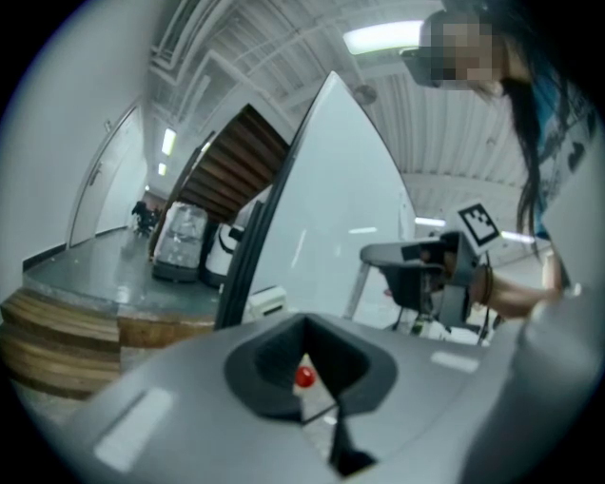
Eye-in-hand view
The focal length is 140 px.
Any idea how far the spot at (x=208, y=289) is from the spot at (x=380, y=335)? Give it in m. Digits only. 2.34
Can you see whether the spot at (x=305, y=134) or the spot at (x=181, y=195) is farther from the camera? spot at (x=181, y=195)
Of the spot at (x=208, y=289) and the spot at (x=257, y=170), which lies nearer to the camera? spot at (x=208, y=289)
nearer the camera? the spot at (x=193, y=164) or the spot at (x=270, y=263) spot at (x=270, y=263)
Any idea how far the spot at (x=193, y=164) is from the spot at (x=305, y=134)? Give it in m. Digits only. 3.06
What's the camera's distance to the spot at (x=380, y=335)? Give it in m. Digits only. 0.06
